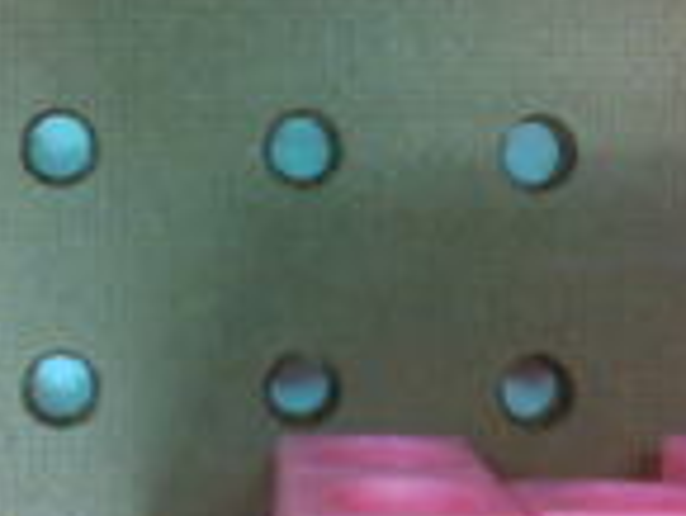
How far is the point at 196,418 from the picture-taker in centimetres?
15.2

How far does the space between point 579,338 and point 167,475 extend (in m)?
0.05

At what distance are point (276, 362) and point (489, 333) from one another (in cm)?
2.3

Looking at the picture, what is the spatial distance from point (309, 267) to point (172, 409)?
0.068 ft

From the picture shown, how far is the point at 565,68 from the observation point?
155 mm

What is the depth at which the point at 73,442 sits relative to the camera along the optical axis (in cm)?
15.1

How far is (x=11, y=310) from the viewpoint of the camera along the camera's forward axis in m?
0.15

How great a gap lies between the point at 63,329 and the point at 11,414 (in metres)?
0.01

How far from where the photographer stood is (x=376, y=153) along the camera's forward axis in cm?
15.3

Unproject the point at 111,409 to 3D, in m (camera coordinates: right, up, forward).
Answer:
(-0.024, -0.016, 0.151)

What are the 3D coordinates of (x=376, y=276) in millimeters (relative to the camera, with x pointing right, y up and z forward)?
(4, -2, 154)

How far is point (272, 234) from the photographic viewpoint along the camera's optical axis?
5.99 inches

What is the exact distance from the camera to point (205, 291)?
5.97 inches

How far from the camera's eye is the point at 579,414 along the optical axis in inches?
6.21

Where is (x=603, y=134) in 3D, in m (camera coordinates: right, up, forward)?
(0.028, 0.013, 0.156)

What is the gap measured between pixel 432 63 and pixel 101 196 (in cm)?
3.7

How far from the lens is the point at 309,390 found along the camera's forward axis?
156 millimetres
